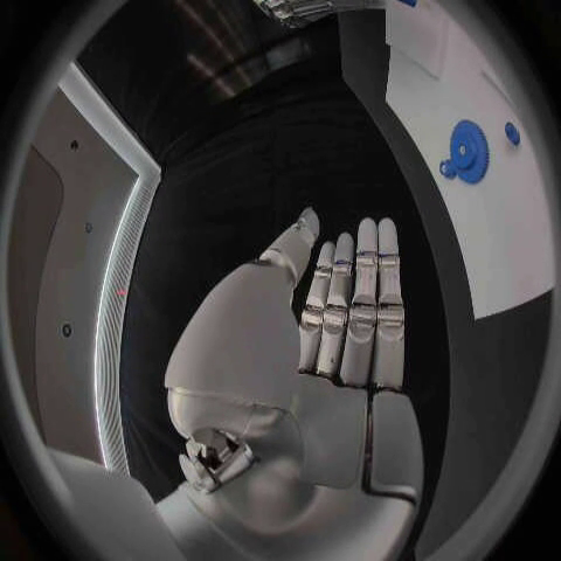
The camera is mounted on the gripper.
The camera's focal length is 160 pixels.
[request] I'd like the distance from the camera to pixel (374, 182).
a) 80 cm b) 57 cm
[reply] b
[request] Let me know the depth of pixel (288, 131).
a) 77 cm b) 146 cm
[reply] a
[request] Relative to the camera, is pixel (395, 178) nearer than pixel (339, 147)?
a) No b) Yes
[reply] b
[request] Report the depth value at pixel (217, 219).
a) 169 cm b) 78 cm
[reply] b
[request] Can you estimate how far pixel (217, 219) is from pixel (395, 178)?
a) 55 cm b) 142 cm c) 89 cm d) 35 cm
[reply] c
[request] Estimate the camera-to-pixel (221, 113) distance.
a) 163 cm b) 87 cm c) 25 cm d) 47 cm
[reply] b
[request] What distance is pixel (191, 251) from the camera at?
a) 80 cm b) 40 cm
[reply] a
